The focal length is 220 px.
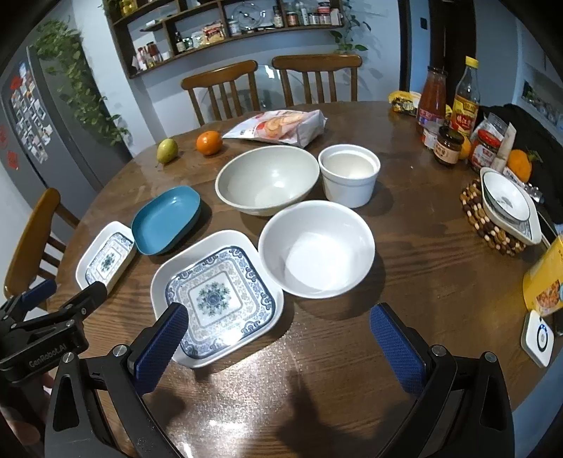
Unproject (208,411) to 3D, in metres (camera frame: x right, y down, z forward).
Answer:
(-0.074, 0.177, 0.165)

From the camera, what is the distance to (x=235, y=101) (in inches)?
41.04

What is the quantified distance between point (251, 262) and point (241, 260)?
0.013 m

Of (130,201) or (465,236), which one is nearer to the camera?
(465,236)

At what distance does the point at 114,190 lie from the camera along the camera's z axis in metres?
0.479

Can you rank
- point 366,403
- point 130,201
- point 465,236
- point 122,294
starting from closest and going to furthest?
1. point 366,403
2. point 465,236
3. point 122,294
4. point 130,201

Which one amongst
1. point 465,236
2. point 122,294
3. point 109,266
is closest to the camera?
point 465,236

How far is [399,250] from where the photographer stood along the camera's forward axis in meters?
0.246

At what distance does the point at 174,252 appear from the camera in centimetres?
29.9

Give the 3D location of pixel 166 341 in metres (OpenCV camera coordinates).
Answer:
(-0.051, 0.045, 0.080)

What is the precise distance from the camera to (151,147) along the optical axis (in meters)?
0.599

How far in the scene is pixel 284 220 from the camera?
0.246m

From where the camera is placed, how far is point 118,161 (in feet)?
3.646

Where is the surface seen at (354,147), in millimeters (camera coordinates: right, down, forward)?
(110, -137, 285)

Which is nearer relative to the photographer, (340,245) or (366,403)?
(366,403)

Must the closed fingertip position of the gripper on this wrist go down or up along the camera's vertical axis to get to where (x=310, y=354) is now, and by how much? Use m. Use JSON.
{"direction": "down", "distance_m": 0.077}

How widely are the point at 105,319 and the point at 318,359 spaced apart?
0.317 meters

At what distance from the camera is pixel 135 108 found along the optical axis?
957mm

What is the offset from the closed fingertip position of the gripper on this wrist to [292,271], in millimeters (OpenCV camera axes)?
(14, -2, 118)

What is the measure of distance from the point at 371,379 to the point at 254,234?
230 mm

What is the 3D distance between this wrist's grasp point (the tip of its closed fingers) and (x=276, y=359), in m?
0.105

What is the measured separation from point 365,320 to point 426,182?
27.4 centimetres

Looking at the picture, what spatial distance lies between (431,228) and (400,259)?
0.081 meters

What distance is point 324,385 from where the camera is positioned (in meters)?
0.172

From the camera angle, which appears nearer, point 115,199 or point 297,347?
point 297,347

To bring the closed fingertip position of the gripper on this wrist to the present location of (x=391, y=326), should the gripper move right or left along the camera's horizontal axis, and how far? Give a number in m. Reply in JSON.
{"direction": "right", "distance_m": 0.049}

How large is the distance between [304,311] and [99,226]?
50.1cm
